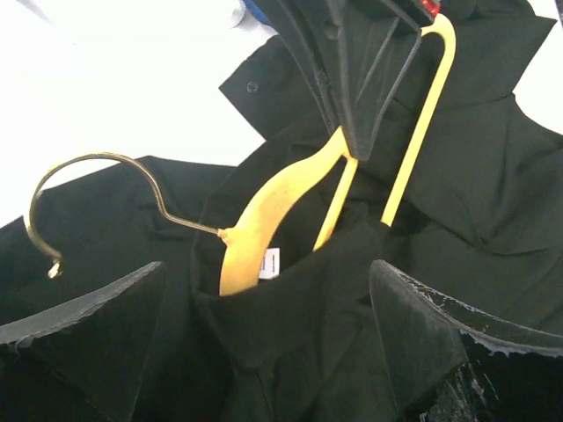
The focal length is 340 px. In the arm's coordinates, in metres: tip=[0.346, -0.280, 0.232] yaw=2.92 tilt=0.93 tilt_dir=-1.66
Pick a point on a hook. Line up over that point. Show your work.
Hook: pixel (57, 265)
Going straight down, the gripper lands at: (311, 256)
Offset right in the image ~ -0.227 m
Offset up in the image ~ -0.009 m
Image right, in the arm's axes = (cos(yaw), sin(yaw)) = (cos(2.92), sin(2.92)) = (-0.976, 0.220)
Image up, in the arm's axes = (-sin(yaw), cos(yaw)) = (-0.220, -0.976)
Move = offset right * image right + offset up * image up = -0.227 * (-0.976, 0.220) + (-0.009) * (-0.220, -0.976) = (0.224, -0.041) m
New position = tip + move = (0.346, -0.280) + (0.224, -0.041) = (0.570, -0.321) m
Length of the move = sqrt(0.224**2 + (-0.041)**2) = 0.228 m
Lined up before the move (within 0.02 m)? 0.228 >= 0.02, so no
